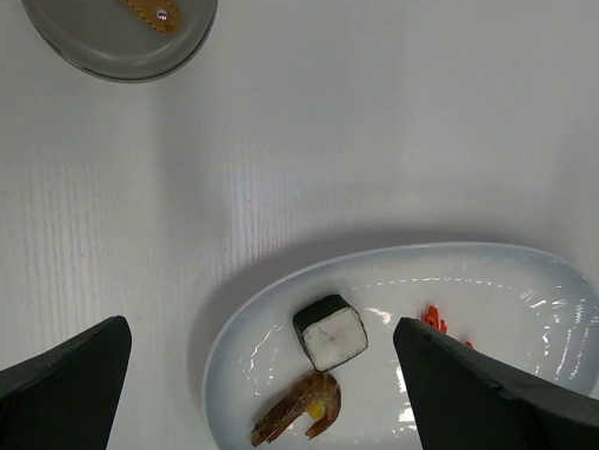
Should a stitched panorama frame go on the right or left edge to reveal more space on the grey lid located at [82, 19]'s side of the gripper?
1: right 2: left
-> 2
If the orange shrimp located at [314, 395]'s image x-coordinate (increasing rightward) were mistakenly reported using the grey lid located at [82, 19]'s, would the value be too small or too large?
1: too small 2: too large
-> 1
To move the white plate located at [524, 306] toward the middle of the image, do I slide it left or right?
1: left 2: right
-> 1
